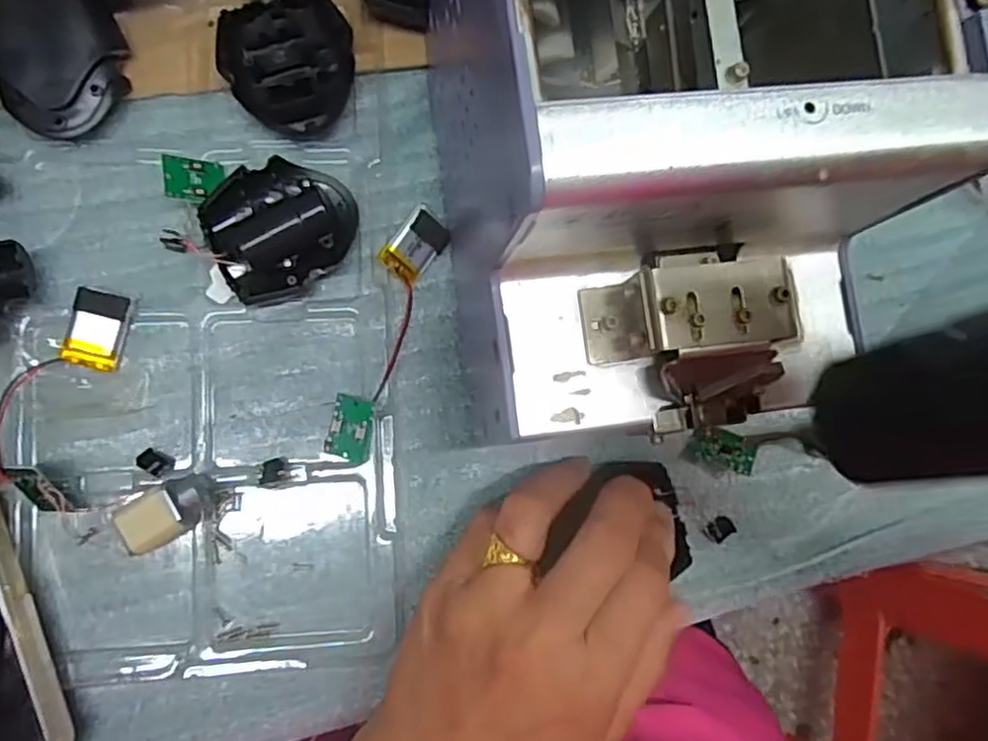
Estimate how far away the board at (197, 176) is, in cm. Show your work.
Edge pixels: (162, 175), (226, 175)
Real size ≈ 2.6 cm
Apparent size = 226 − 162 = 64 px
Focal length ≈ 690 px
Distance from the camera = focal length × real size ÷ apparent size = 690 × 2.6 ÷ 64 = 28.0 cm
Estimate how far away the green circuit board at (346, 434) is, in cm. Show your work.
Edge pixels: (360, 397), (343, 460)
Real size ≈ 2.7 cm
Apparent size = √((360 − 343)² + (460 − 397)²) = 65 px
Distance from the camera = focal length × real size ÷ apparent size = 690 × 2.7 ÷ 65 = 28.7 cm
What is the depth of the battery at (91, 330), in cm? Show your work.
Edge pixels: (108, 292), (88, 368)
Real size ≈ 3.2 cm
Apparent size = √((108 − 88)² + (368 − 292)²) = 79 px
Distance from the camera = focal length × real size ÷ apparent size = 690 × 3.2 ÷ 79 = 27.9 cm
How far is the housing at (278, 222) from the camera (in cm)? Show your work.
Edge pixels: (225, 283), (348, 189)
Real size ≈ 6.3 cm
Apparent size = √((348 − 225)² + (283 − 189)²) = 155 px
Distance from the camera = focal length × real size ÷ apparent size = 690 × 6.3 ÷ 155 = 28.0 cm
